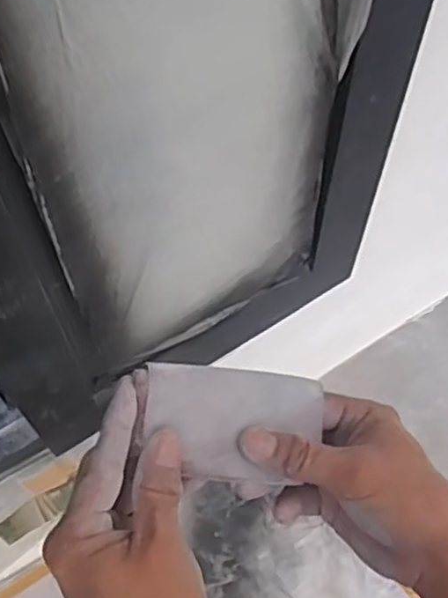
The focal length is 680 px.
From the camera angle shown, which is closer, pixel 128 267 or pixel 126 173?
pixel 126 173

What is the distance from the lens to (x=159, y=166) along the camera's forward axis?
68.7cm

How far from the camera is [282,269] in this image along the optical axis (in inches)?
38.05

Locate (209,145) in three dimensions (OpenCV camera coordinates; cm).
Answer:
(-1.4, -14.3, 70.6)

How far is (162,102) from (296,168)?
9.18 inches

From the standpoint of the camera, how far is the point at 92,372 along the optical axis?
876 mm

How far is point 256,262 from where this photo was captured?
3.032ft

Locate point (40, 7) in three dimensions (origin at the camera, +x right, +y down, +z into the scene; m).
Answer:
(-0.119, -0.183, 0.489)

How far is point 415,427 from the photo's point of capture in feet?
5.006

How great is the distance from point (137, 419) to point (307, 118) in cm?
50.2

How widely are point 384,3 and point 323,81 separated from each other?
8.8 cm

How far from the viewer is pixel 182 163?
70.2 cm

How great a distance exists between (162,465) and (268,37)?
17.16 inches

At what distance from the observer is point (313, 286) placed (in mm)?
1061

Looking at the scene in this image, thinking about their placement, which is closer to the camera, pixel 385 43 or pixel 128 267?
pixel 385 43

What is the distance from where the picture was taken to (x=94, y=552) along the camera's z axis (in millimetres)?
294

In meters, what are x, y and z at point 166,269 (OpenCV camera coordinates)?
(-0.067, -0.030, 0.821)

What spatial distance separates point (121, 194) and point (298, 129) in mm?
210

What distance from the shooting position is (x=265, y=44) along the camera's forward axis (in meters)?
0.638

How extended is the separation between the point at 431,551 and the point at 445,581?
0.057ft
